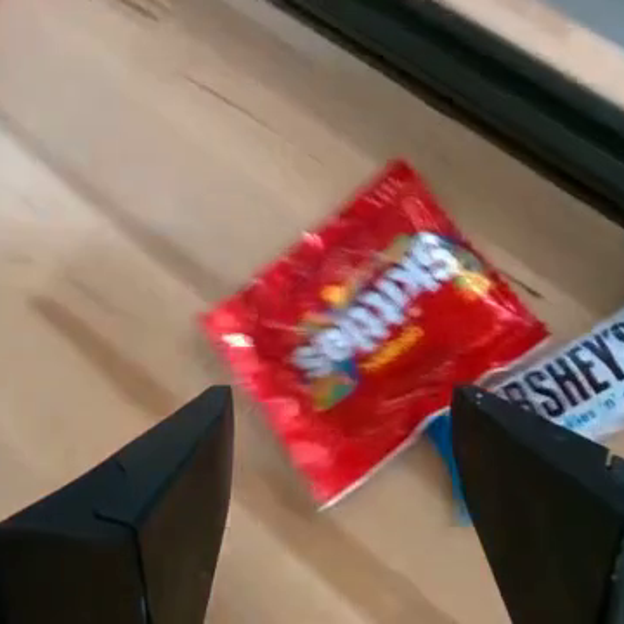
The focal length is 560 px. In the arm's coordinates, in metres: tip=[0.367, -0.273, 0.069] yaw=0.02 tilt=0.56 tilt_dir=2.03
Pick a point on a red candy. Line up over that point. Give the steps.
Red candy: at (377, 330)
Where the gripper would land: (385, 402)
Error right in the picture: about -0.002 m
Error up in the picture: about 0.022 m
Picture right, in the arm's axes = (cos(yaw), sin(yaw)) = (cos(0.02), sin(0.02)) = (1.000, 0.020)
Picture up, in the arm's axes = (-sin(yaw), cos(yaw)) = (-0.020, 1.000)
Move = error right * picture right + error up * picture up = -0.002 * (1.000, 0.020) + 0.022 * (-0.020, 1.000) = (-0.002, 0.022) m
Target = tip + move = (0.367, -0.273) + (-0.002, 0.022) = (0.365, -0.251) m
Distance to move = sqrt((-0.002)^2 + 0.022^2) = 0.022 m
Lined up to begin with (within 0.02 m)? 0.022 >= 0.02, so no
